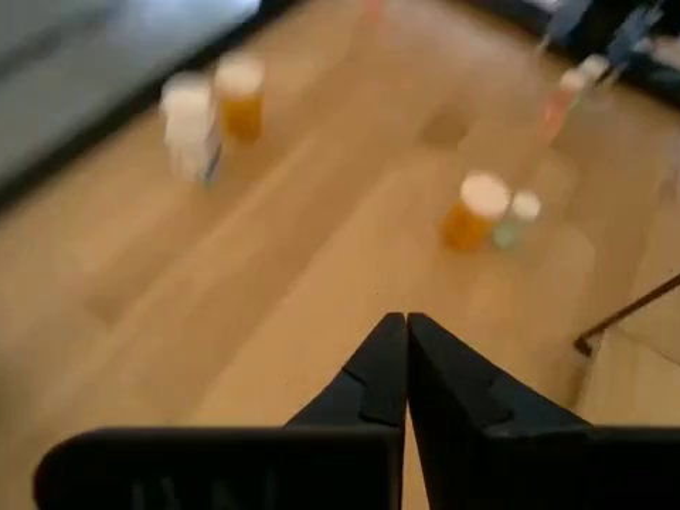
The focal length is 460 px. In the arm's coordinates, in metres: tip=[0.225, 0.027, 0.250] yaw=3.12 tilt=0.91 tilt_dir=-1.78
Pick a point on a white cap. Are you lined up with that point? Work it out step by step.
White cap: at (483, 190)
Spot straight below the gripper: (290, 468)
Error right in the image ≈ 0.149 m
Error up in the image ≈ 0.227 m
Image right, in the arm's axes = (cos(yaw), sin(yaw)) = (cos(3.12), sin(3.12)) = (-1.000, 0.022)
Image up, in the arm's axes = (-sin(yaw), cos(yaw)) = (-0.022, -1.000)
Move = error right × image right + error up × image up = 0.149 × (-1.000, 0.022) + 0.227 × (-0.022, -1.000) = (-0.154, -0.224) m
Goal = tip + move = (0.225, 0.027) + (-0.154, -0.224) = (0.071, -0.197) m
Length of the move = √((-0.154)² + (-0.224)²) = 0.272 m
Lined up (within 0.02 m)? 0.272 ≥ 0.02, so no
